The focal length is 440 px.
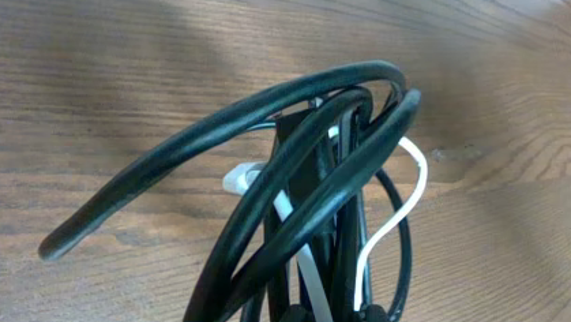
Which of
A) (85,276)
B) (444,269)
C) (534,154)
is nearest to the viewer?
(85,276)

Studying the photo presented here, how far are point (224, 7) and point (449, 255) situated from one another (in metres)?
0.311

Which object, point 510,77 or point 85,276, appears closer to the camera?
point 85,276

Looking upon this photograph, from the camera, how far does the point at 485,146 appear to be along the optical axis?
1.646 feet

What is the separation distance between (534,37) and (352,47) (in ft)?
1.219

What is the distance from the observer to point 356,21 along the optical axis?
45.0 cm

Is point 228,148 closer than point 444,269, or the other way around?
point 228,148

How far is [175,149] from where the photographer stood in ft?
0.369

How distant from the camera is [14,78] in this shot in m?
0.290

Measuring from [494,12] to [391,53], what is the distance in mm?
235

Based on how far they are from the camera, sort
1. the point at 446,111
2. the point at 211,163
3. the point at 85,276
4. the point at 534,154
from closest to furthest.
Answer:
the point at 85,276
the point at 211,163
the point at 446,111
the point at 534,154

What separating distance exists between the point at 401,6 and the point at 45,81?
1.190 feet

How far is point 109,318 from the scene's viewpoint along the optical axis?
0.277 metres

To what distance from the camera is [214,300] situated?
99 mm

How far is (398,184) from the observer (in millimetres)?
418

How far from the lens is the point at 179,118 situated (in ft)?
1.090

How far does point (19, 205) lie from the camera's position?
0.894ft

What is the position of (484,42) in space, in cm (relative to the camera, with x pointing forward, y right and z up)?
(55.7, 26.1, 15.5)

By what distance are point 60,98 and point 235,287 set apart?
24.8cm

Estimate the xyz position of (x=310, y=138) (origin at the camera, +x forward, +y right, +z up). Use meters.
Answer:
(0.105, 0.006, 0.005)

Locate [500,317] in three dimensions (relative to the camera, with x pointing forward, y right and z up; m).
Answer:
(0.439, 0.227, -0.165)

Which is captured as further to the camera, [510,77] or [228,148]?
[510,77]
